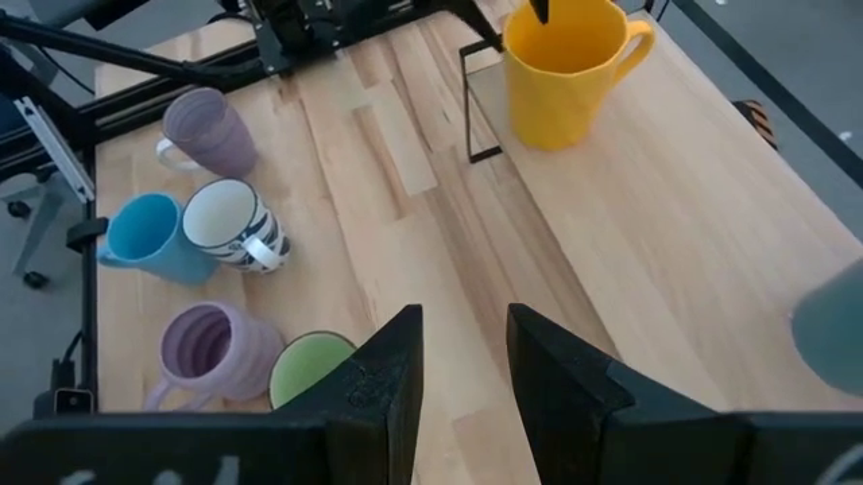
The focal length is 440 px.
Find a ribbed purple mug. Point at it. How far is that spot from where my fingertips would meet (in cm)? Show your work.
Where the fingertips would meet: pixel (470, 319), depth ≈ 10.9 cm
Ribbed purple mug: pixel (205, 130), depth ≈ 56.3 cm
Ahead = object depth − fingertip depth = 56.3 − 10.9 = 45.4 cm
Right of the fingertips ≈ -29.8 cm
Down from the fingertips ≈ -16.8 cm
Straight-line distance = √(ahead² + right² + down²) = √(45.4² + (-29.8)² + (-16.8)²) = 56.8 cm
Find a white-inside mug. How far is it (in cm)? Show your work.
Pixel: (232, 227)
Edge pixels: (201, 188), (265, 271)
Apparent size = √((265 − 201)² + (271 − 188)²) = 105 px
Real size ≈ 11.5 cm
Distance from the camera = focal length × real size ÷ apparent size = 440 × 11.5 ÷ 105 = 48.2 cm
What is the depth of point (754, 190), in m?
0.35
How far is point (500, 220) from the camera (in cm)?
53.2
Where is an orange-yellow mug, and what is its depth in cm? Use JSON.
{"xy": [568, 62], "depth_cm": 37.2}
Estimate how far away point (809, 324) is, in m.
0.28
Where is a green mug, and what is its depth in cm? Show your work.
Pixel: (318, 350)
Edge pixels: (270, 387), (339, 335)
Apparent size = √((339 − 270)² + (387 − 335)²) = 86 px
Real size ≈ 7.4 cm
Distance from the camera = focal length × real size ÷ apparent size = 440 × 7.4 ÷ 86 = 37.9 cm
